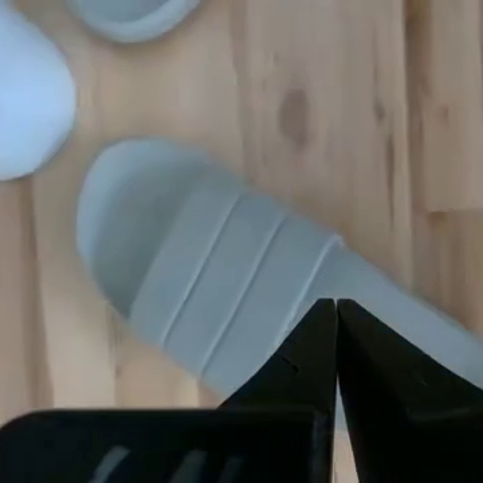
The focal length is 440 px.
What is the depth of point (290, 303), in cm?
19.7
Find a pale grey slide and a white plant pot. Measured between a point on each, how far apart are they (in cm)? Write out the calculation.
Pale grey slide: pixel (215, 266), depth ≈ 20.0 cm
White plant pot: pixel (3, 134), depth ≈ 20.1 cm
Gap in the image plane ≈ 11.7 cm
Depth gap = 20.1 - 20.0 = 0.1 cm
Distance = √(gap in the image plane² + depth gap²) = √(11.7² + 0.1²) = 11.7 cm
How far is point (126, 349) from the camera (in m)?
0.260
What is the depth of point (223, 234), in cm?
20.0
